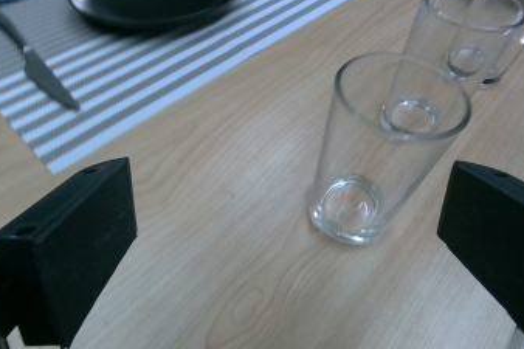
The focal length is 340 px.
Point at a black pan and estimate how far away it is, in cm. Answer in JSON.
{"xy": [129, 3], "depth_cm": 41.5}
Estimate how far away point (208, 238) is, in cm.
23.1
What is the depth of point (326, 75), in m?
0.344
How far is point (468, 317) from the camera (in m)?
0.201
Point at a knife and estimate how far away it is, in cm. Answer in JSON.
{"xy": [39, 73], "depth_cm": 33.6}
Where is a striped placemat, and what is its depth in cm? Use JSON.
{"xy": [126, 73], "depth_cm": 34.1}
